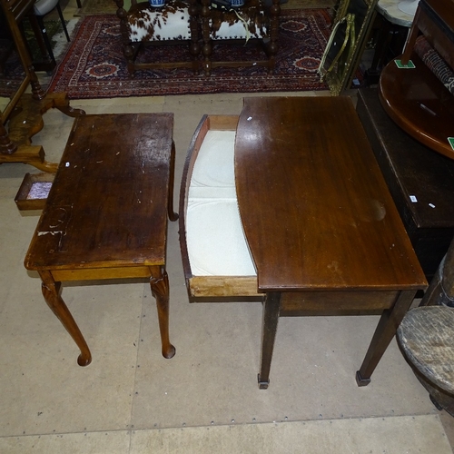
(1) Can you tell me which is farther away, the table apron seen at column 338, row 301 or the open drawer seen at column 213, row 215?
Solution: The open drawer
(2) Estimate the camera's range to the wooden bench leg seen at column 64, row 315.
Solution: Approximately 2.53 metres
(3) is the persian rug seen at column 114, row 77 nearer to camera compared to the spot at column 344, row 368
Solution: No
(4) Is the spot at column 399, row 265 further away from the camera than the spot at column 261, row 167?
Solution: No
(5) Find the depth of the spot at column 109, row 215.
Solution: Approximately 2.50 metres
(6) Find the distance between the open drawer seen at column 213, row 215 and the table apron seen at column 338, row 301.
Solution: Approximately 0.67 metres
